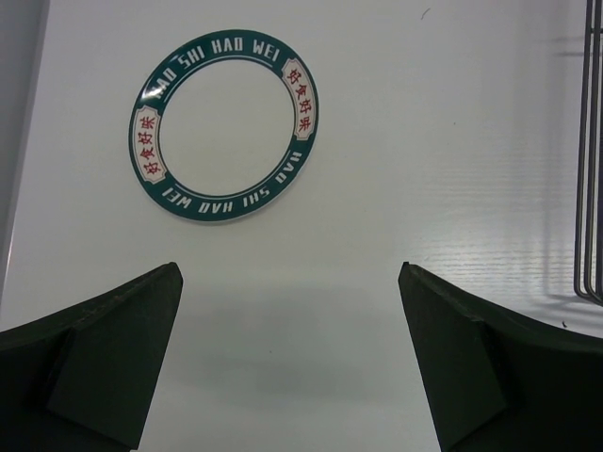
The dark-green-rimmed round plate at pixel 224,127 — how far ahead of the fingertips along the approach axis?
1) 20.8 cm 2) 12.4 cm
1) 20.8 cm
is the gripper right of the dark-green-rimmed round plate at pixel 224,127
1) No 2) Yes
2) Yes
